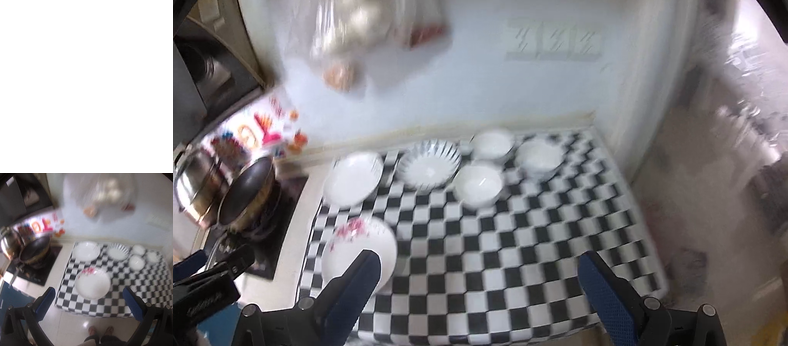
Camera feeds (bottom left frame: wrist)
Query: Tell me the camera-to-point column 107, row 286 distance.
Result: About 44.0 centimetres
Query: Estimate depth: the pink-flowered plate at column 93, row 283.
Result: About 47.0 centimetres
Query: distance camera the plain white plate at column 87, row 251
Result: About 64.4 centimetres
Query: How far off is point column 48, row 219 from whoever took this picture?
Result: About 58.6 centimetres
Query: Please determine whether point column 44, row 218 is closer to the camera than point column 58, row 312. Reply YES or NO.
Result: YES
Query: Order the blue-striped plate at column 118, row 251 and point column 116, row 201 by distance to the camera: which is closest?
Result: Point column 116, row 201
